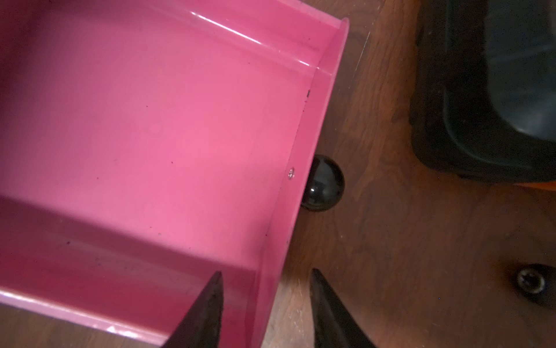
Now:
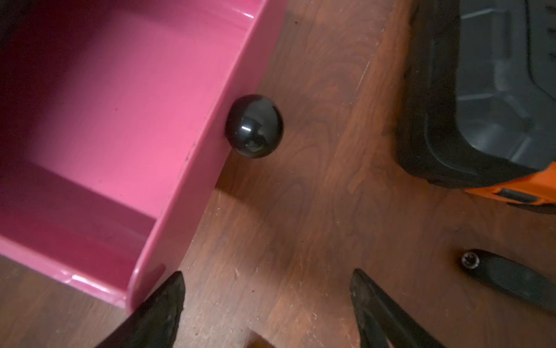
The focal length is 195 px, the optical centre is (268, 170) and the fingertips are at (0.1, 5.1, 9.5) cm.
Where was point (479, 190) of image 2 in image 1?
[538, 184]
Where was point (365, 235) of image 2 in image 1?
[377, 251]
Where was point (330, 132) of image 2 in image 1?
[325, 128]
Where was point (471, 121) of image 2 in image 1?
[514, 94]
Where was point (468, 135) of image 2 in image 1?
[510, 115]
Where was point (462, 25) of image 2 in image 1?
out of view
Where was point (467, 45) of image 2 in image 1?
out of view
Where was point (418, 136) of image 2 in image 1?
[435, 122]
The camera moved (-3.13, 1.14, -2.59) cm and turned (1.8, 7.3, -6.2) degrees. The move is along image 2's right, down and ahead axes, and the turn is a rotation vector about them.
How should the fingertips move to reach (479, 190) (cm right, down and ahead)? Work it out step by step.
Same point in image 1: (538, 184)
Lens distortion: small
Corrected for the turn = (538, 184) rotated by (-1.8, -7.3, 6.2) degrees = (474, 212)
Shift in y = 212 − 190 = 22 px
Pixels from centre = 212 − 170 = 42 px
Depth = (focal length × move down − pixels from centre × move ahead) / shift = (195 × 1.14 − 42 × (-2.59)) / 22 = (222.3 − (-108.78)) / 22 = 331.08 / 22 = 15.0 cm
Right of the camera = (x − centre x) × depth / focal length = (479 − 268) × 15.0 / 195 = 16.2 cm
Down from the camera = (y − centre y) × depth / focal length = (190 − 170) × 15.0 / 195 = 1.5 cm
From the fingertips = (right, down, depth) − fingertips = (16.2, 1.5, 15.0) − (0.1, 5.1, 9.5) = (16.1, -3.6, 5.5) cm
Would the fingertips close on that exact spot? no
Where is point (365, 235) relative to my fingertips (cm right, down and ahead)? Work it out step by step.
Same point in image 1: (377, 251)
Lens distortion: small
Corrected for the turn = (377, 251) rotated by (-1.8, -7.3, 6.2) degrees = (339, 263)
Shift in y = 263 − 235 = 28 px
Pixels from centre = 263 − 170 = 93 px
Depth = (focal length × move down − pixels from centre × move ahead) / shift = (195 × 1.14 − 93 × (-2.59)) / 28 = (222.3 − (-240.87)) / 28 = 463.17 / 28 = 16.5 cm
Right of the camera ≈ 8.2 cm
Down from the camera ≈ 5.1 cm
From the fingertips = (right, down, depth) − fingertips = (8.2, 5.1, 16.5) − (0.1, 5.1, 9.5) = (8.1, 0.0, 7.0) cm
Would the fingertips close on that exact spot? no
